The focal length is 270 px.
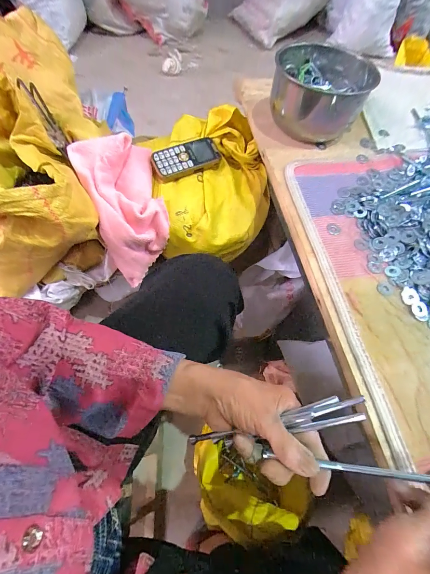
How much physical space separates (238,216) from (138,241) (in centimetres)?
18.6

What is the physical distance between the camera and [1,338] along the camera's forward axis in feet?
0.826

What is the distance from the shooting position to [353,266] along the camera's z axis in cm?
35.8

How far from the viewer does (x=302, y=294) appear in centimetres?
58.9

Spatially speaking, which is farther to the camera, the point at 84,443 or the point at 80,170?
the point at 80,170

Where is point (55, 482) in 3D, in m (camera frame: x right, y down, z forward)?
(-0.131, 0.160, 0.221)

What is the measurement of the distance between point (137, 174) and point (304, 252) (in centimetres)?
32.3

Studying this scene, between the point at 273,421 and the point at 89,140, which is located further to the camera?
the point at 89,140

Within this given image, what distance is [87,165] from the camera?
17.65 inches

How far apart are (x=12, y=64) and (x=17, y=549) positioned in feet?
2.393

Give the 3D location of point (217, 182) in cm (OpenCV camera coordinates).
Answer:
(0.4, -20.1, 51.8)

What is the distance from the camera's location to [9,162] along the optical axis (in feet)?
1.499

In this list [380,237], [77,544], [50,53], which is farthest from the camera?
[50,53]

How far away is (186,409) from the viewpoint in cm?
28.0

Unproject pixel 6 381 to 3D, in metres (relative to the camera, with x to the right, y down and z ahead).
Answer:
(-0.181, 0.082, 0.235)

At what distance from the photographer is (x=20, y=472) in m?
0.198

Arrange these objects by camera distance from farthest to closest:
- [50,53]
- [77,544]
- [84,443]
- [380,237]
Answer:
[50,53]
[380,237]
[84,443]
[77,544]

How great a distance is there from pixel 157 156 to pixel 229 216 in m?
0.169

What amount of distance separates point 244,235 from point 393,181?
0.257 m

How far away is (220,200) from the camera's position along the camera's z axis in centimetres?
50.1

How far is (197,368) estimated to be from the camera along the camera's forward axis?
0.278 meters

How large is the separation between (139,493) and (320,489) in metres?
0.546

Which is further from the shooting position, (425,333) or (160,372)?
(425,333)
